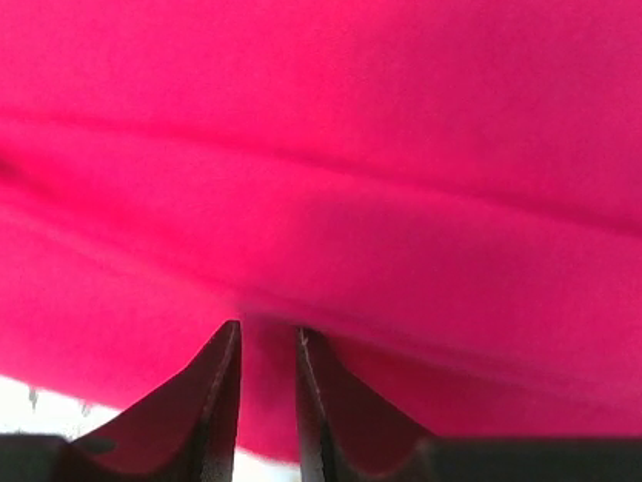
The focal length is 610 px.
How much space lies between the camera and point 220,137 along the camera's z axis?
148 mm

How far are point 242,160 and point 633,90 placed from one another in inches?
3.28

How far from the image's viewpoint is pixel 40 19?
0.502 ft

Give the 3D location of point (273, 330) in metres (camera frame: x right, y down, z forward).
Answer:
(-0.013, 0.023, 0.157)

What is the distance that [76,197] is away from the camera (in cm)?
16.2

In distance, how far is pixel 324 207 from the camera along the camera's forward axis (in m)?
0.144

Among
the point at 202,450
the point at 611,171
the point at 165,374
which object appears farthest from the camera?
the point at 165,374

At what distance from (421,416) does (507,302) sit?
3.8cm

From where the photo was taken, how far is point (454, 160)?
133mm

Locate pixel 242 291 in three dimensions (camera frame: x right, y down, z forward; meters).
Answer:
(-0.020, 0.013, 0.154)

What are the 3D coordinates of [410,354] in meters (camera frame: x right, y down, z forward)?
(0.021, 0.027, 0.147)

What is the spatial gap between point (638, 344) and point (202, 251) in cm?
10.0

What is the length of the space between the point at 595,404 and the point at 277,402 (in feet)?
0.252

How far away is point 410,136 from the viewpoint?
0.135 metres

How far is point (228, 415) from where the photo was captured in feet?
0.409

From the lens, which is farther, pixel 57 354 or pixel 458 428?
pixel 57 354

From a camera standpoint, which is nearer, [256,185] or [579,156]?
[579,156]

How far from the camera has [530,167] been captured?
0.128 meters

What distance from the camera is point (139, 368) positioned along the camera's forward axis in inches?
6.88

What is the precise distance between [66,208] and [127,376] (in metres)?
0.053

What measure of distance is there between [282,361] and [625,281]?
8.2 centimetres

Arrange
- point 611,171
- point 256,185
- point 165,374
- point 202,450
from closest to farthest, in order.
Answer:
point 202,450, point 611,171, point 256,185, point 165,374

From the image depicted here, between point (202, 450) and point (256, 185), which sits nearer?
point (202, 450)
